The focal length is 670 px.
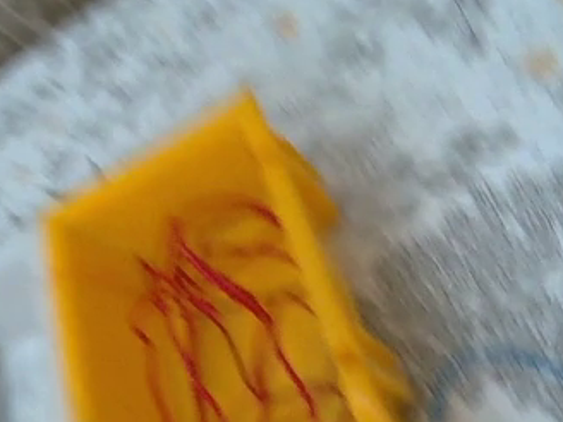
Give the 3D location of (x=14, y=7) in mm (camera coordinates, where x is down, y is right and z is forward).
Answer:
(-149, -195, 477)

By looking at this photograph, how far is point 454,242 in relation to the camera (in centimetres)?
30.6

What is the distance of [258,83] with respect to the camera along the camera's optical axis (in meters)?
0.386

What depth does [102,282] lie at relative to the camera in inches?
12.28

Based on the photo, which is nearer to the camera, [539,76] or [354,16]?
[539,76]

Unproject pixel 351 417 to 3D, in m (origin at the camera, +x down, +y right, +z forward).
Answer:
(0.090, 0.030, 0.294)

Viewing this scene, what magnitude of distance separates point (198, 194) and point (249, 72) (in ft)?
0.347

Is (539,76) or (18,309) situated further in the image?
(18,309)

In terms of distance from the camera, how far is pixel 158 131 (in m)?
0.408

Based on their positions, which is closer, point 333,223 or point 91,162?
point 333,223

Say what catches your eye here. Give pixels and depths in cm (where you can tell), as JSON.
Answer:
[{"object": "yellow bin", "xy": [78, 349], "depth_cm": 27.7}, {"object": "red cables", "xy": [246, 299]}, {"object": "loose blue strand", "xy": [531, 359]}]

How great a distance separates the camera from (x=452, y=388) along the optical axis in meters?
0.285

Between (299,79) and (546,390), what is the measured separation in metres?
0.200

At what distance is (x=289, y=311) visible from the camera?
32.4 centimetres

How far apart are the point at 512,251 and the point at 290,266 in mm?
100

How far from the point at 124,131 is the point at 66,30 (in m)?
0.119

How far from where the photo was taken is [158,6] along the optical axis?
446 millimetres

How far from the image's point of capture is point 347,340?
229mm
